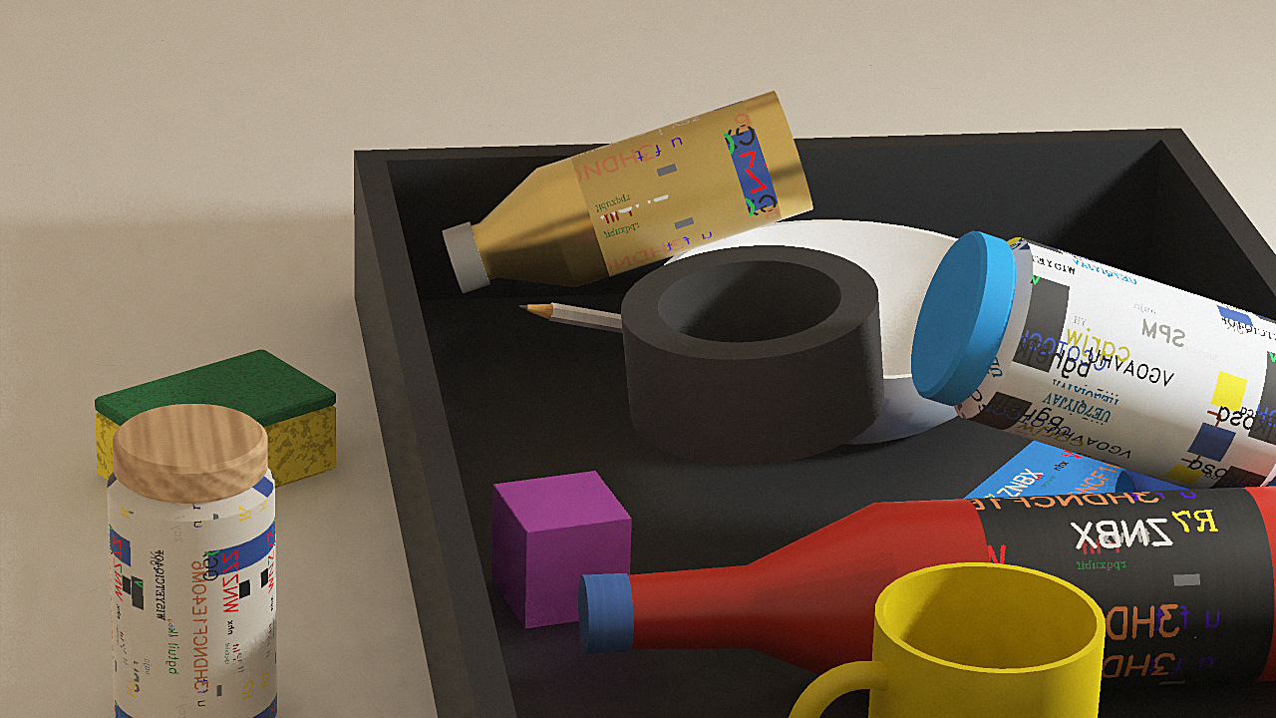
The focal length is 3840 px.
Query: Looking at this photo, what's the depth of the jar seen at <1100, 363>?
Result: 1.48 m
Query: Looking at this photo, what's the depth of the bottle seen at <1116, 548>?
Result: 1.46 m
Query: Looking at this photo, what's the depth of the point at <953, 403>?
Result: 1.50 m
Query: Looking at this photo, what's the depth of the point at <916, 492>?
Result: 1.65 m
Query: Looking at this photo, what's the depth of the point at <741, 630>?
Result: 1.46 m
